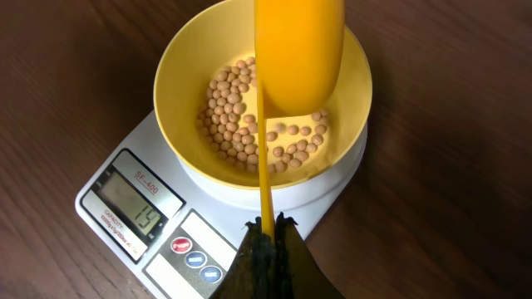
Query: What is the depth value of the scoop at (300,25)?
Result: Its depth is about 10.1 centimetres.
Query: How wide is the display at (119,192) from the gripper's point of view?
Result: Probably around 1.8 centimetres.
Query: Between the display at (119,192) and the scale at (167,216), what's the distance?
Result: 4.3 centimetres or so.
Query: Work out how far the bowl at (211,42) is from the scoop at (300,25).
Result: Somewhere around 9.1 centimetres.
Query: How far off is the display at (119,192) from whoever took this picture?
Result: Maybe 20.0 centimetres.
